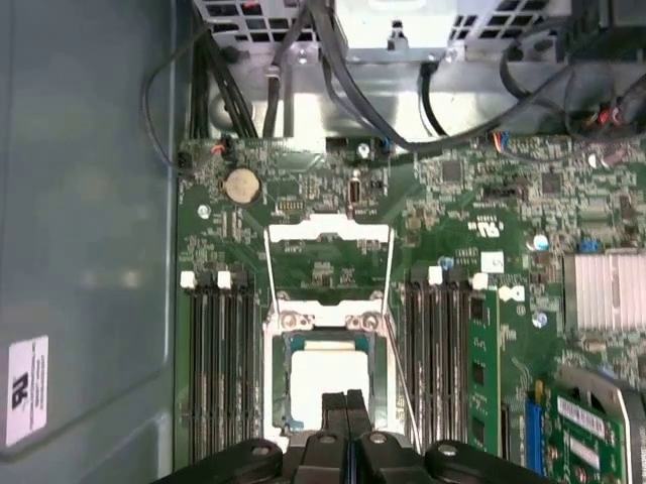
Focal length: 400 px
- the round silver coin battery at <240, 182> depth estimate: 23.2 cm
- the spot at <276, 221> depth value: 23.6 cm
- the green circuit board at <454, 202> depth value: 23.4 cm
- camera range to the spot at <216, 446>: 22.7 cm
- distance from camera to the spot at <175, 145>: 23.6 cm
